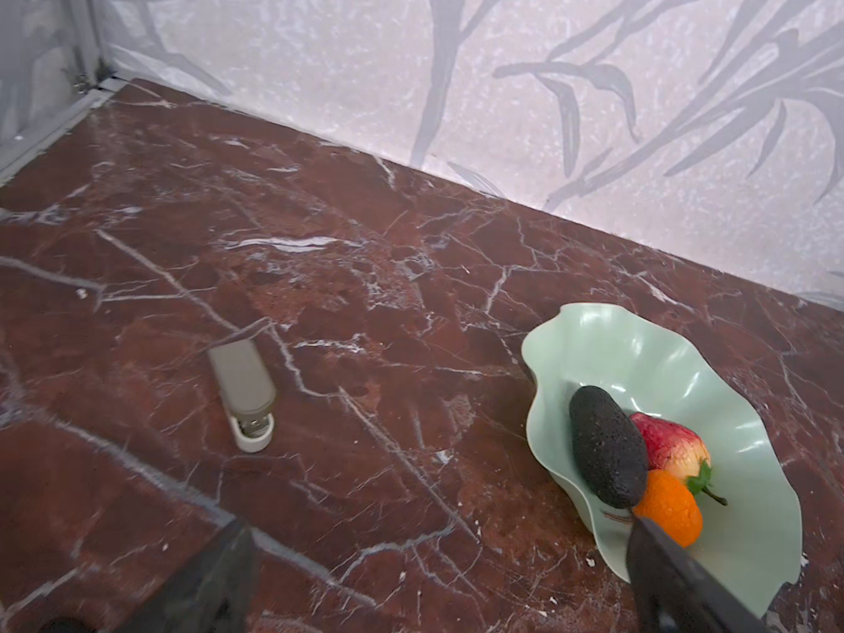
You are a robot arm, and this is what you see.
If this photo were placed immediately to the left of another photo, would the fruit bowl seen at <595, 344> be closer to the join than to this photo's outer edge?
yes
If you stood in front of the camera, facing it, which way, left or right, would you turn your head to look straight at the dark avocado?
left
